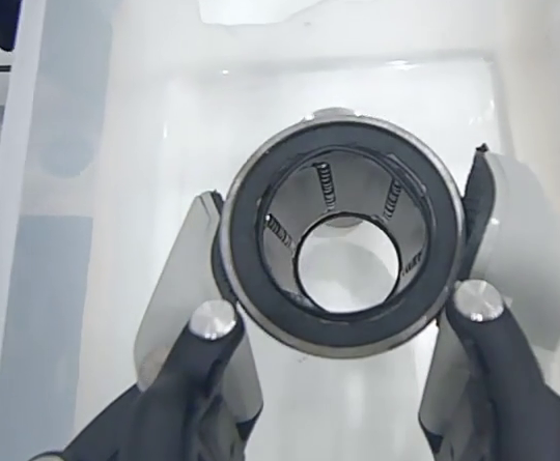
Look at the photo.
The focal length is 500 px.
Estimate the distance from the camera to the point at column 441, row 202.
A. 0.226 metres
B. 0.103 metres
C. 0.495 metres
B. 0.103 metres
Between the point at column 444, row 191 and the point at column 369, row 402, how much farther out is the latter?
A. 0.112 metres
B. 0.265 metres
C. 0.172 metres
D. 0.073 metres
A. 0.112 metres
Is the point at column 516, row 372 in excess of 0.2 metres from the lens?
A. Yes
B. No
B. No
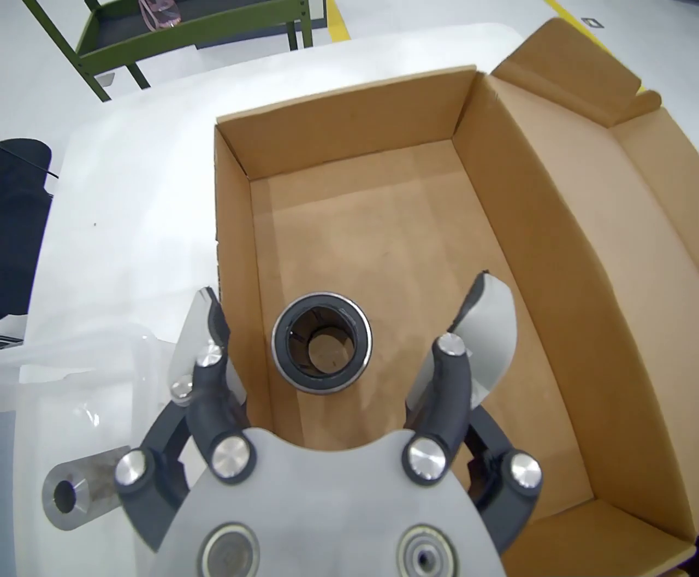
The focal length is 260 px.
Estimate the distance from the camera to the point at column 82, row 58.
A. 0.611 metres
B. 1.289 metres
A. 0.611 metres
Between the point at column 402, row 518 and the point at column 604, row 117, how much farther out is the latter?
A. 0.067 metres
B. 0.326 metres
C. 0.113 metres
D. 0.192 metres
D. 0.192 metres
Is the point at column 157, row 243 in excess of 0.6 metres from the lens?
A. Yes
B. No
B. No
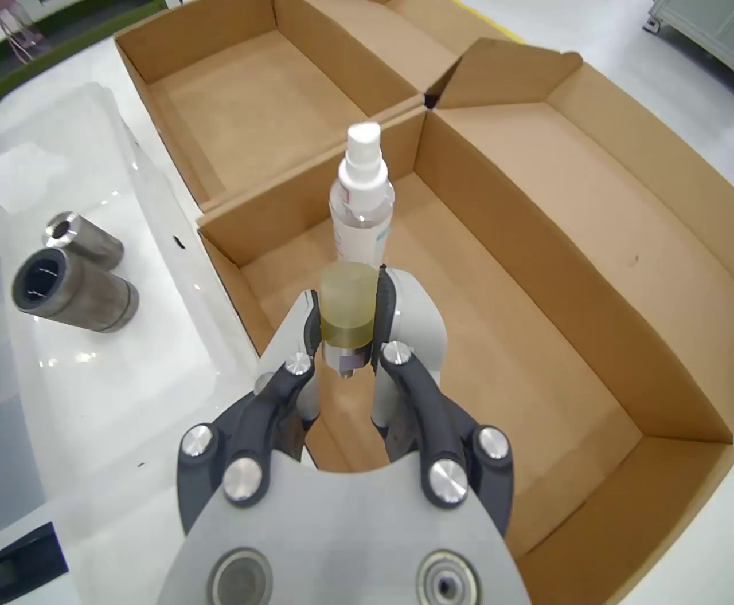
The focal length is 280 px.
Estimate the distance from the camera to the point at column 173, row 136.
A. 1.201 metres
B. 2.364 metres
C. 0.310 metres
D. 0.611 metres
C. 0.310 metres
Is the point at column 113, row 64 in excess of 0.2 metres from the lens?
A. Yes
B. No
A. Yes
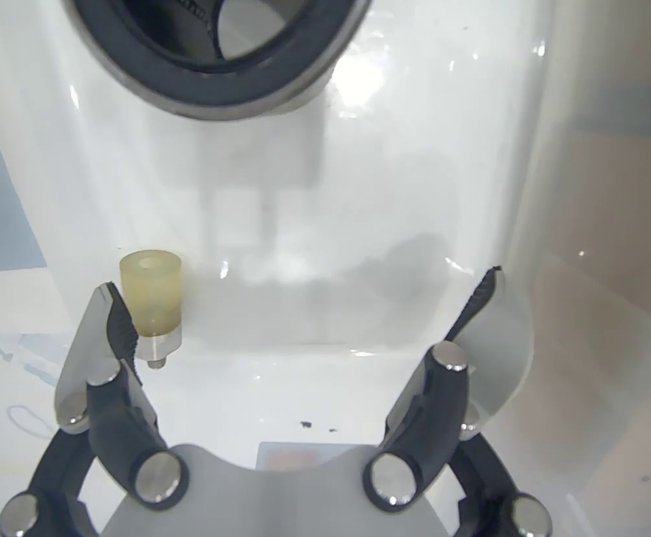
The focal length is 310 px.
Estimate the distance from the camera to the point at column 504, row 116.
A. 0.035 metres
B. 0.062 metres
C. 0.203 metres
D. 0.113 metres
D. 0.113 metres
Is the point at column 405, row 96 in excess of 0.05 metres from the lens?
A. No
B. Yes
B. Yes
